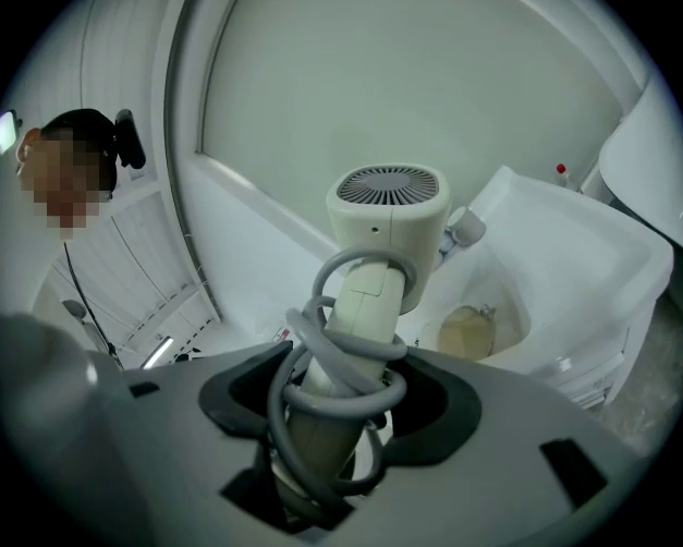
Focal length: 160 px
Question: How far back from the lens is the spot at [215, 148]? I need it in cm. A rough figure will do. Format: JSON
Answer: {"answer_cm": 84}

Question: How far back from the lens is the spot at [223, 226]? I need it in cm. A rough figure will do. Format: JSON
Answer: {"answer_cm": 106}

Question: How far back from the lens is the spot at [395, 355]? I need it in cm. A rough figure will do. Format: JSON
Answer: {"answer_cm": 8}

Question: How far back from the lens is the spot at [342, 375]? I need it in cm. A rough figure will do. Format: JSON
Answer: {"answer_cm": 7}

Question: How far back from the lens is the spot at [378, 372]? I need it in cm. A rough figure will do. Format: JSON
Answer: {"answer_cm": 8}

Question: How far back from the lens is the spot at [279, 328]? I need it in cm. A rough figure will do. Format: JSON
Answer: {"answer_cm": 148}

